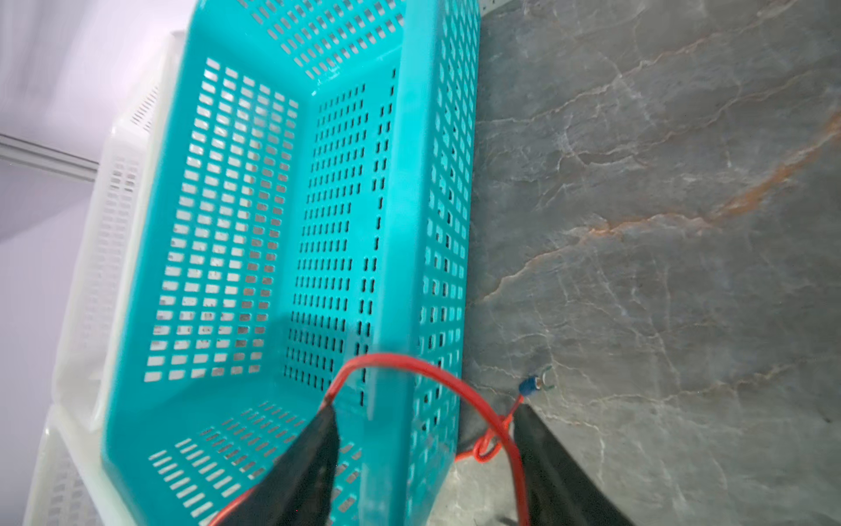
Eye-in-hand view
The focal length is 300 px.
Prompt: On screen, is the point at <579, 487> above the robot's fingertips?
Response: no

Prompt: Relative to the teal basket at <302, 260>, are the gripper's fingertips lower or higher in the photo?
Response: lower

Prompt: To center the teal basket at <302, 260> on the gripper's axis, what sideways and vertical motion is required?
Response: left by 11.3 cm / down by 4.4 cm

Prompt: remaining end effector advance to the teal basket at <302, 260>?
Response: 18.7 cm

